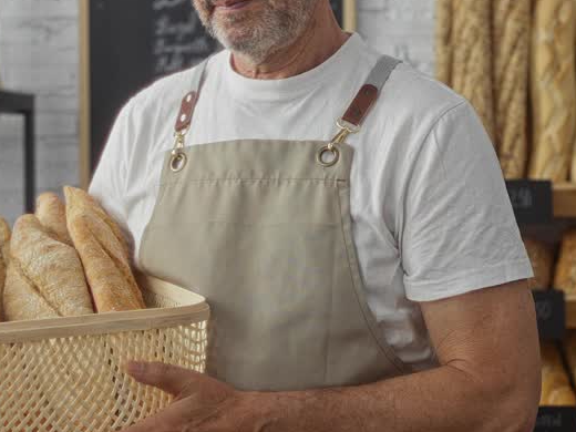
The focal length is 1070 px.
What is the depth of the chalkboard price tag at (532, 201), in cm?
274.0
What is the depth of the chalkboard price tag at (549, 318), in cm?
266.2
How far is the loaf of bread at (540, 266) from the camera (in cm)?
283.2
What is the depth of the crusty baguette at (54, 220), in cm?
150.5
